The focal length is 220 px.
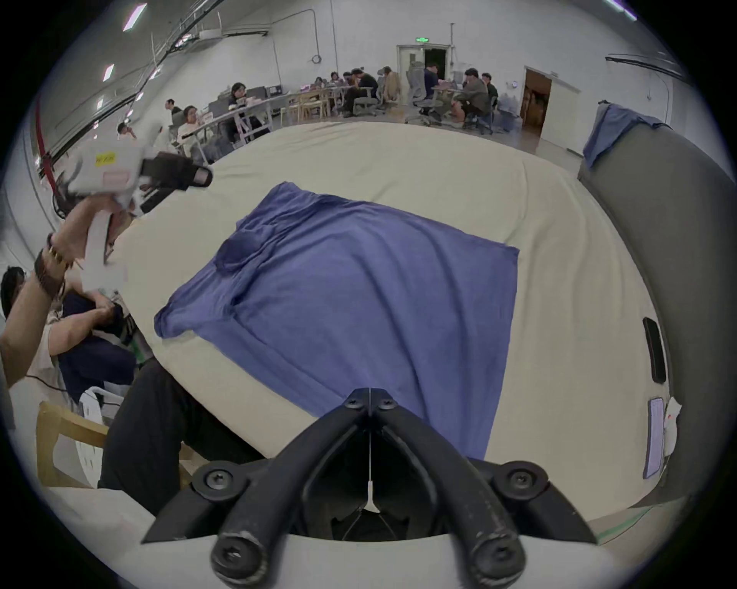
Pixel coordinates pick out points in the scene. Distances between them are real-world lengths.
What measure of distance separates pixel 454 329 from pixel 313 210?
35.6 centimetres

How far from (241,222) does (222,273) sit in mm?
164

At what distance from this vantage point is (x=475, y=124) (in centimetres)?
294.0

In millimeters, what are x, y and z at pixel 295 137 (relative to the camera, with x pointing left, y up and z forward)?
(390, 837, 928)

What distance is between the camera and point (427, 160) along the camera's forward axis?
2.028 feet

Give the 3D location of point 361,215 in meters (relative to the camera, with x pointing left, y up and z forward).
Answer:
(0.013, 0.157, 0.415)

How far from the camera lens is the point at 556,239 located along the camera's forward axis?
375 mm

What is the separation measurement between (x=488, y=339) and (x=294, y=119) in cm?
611.5

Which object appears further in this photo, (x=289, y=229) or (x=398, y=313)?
(x=289, y=229)

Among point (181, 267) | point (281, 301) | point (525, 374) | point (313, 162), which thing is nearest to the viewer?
point (525, 374)

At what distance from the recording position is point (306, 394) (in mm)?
228

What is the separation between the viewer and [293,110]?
3.82 m

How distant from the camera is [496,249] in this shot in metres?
0.35

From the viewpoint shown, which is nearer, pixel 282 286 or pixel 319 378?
pixel 319 378

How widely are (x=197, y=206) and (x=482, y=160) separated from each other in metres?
1.04

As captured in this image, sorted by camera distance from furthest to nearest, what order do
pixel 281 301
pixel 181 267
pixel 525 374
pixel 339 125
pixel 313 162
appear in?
pixel 339 125, pixel 313 162, pixel 181 267, pixel 281 301, pixel 525 374

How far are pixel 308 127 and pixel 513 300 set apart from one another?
1451 millimetres

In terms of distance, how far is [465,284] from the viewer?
308 mm

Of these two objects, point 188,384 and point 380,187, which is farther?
point 380,187

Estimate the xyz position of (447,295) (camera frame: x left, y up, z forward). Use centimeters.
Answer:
(-11.2, -0.2, 29.7)

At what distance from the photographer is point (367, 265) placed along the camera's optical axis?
1.105 ft

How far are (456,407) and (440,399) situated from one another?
21 mm

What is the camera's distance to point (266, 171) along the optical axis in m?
0.64
